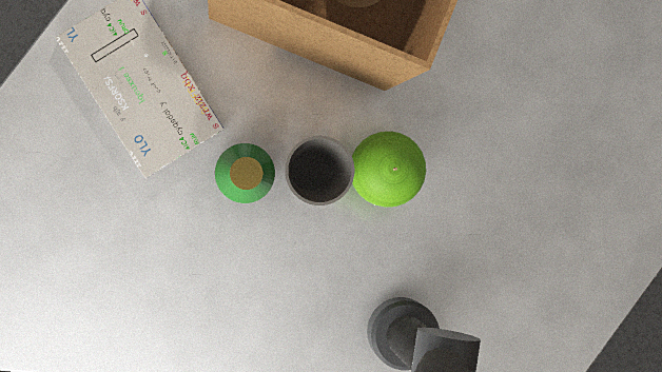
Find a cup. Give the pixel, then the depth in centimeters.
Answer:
(319, 170), 102.6 centimeters

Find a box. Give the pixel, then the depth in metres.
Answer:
[139, 83], 0.984 metres

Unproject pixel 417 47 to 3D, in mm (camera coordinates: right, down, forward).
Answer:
(79, -126, 893)

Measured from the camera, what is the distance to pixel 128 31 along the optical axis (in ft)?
3.222

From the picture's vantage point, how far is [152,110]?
38.82 inches

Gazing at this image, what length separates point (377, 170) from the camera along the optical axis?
0.966 meters

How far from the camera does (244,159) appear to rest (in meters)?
0.887

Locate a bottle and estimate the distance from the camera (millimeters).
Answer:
(245,173), 888 millimeters

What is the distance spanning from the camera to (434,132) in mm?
1043

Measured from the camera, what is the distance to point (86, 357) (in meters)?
1.004

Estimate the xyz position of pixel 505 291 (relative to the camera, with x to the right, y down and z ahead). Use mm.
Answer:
(186, 112, 1055)

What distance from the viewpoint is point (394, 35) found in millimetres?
1034

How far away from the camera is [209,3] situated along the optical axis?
92.1cm
